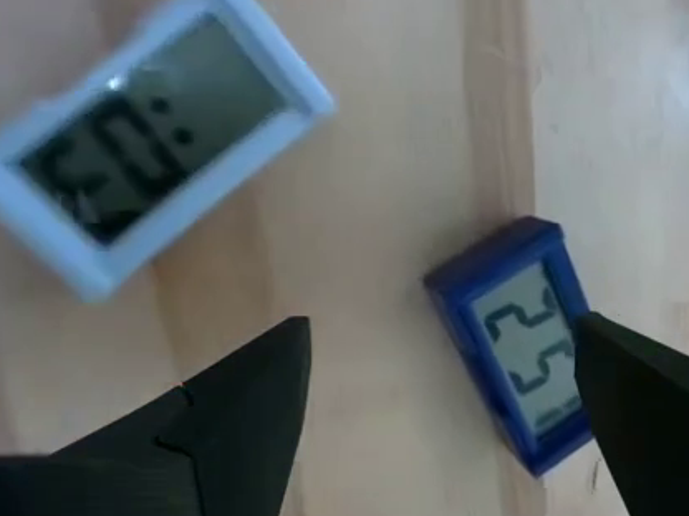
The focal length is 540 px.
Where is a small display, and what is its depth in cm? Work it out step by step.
Location: (191, 101)
Endpoints: (58, 203), (246, 56)
Span in the image = sqrt((246 - 58)**2 + (203 - 56)**2) = 239 px
Real span ~ 5.2 cm
Depth = focal length * real span / span in the image = 540 * 5.2 / 239 = 11.7 cm
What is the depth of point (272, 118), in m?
0.12
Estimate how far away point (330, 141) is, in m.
0.15
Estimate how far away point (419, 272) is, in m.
0.16
